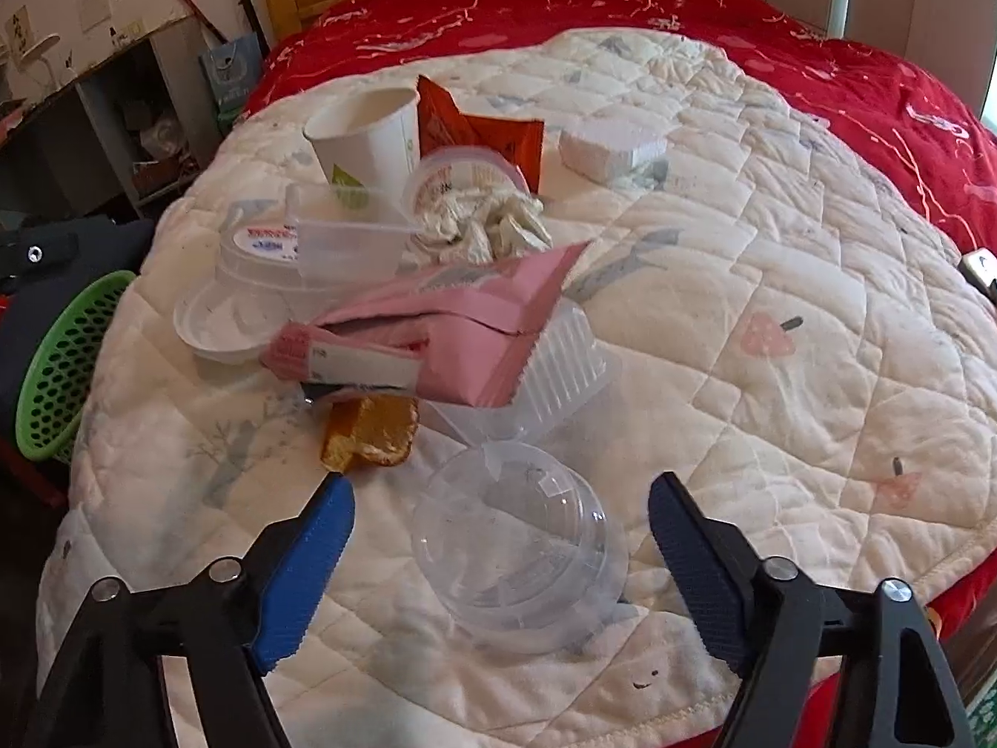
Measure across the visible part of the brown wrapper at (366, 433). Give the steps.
Real size ~ 3.5 cm
Endpoints: (323, 436), (416, 431)
Size in the image = sqrt((416 - 323)**2 + (436 - 431)**2) = 93 px
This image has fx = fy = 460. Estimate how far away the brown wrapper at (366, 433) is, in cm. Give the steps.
Distance = focal length * real size / size in the image = 460 * 3.5 / 93 = 17.3 cm
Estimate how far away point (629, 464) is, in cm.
15.3
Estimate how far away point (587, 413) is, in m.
0.169
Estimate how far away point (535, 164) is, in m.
0.276
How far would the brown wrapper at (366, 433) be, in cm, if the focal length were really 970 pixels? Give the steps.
Distance = focal length * real size / size in the image = 970 * 3.5 / 93 = 36.5 cm
